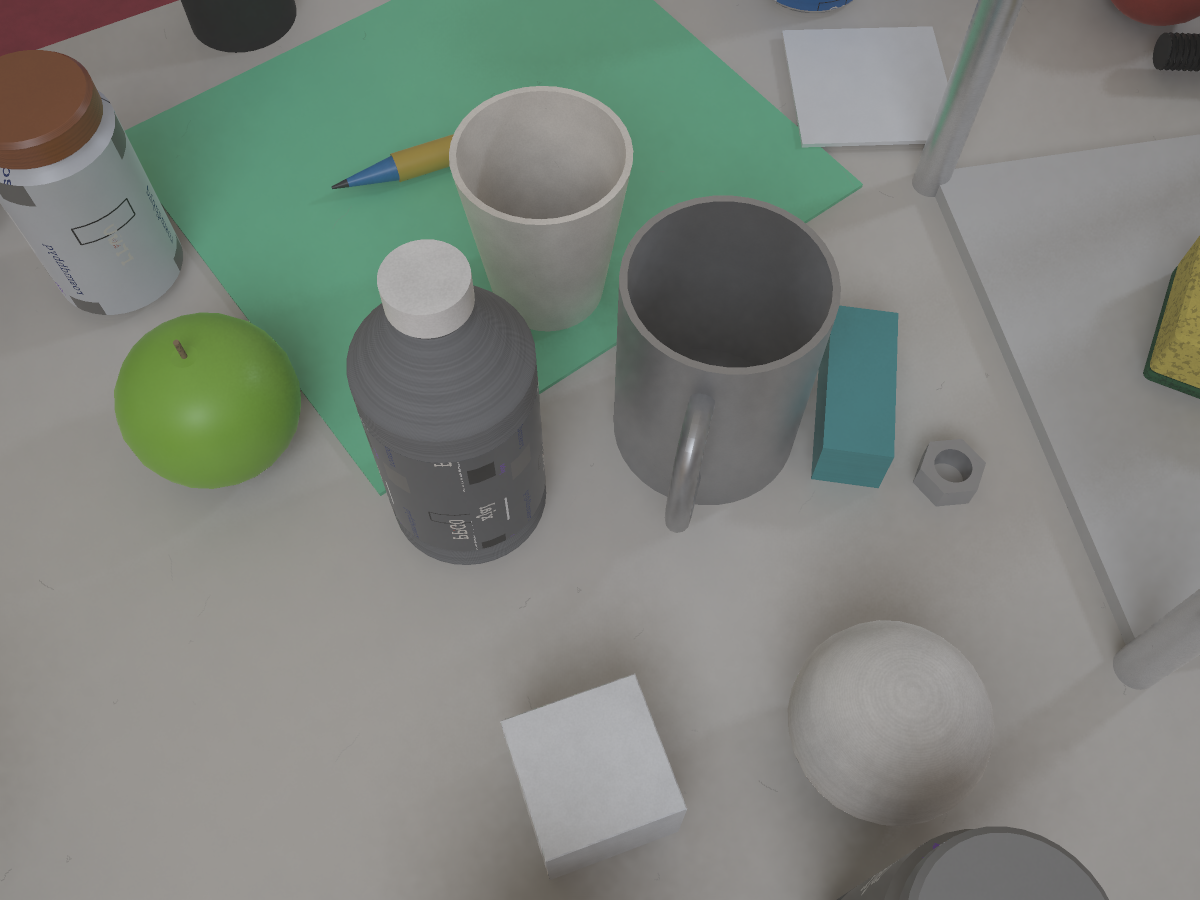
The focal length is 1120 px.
need distance the jar at [80, 187] to point [367, 424]
[A] 7.1 in
[B] 15.4 in
A
dist point [352, 371] to the block at [593, 775]?
[A] 6.5 in
[B] 3.4 in
[C] 0.9 in
[D] 1.8 in
A
is the jar at [80, 187] closer than 10 in to the camera
[A] Yes
[B] No
B
Give the depth of the tile at [864, 84] relative to the camera.
[A] 24.2 in
[B] 12.5 in
A
So which is further, point [392, 477] or the mug at [722, 314]?
[A] the mug at [722, 314]
[B] point [392, 477]
A
the depth at the block at [593, 775]?
[A] 85.5 in
[B] 48.5 in
[C] 27.5 in
[D] 15.6 in
D
